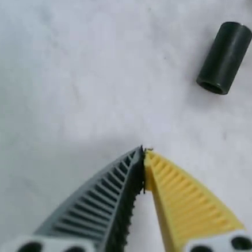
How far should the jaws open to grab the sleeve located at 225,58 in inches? 0.7
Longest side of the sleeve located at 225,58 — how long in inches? 1.4
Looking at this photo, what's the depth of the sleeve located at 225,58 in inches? 5.1
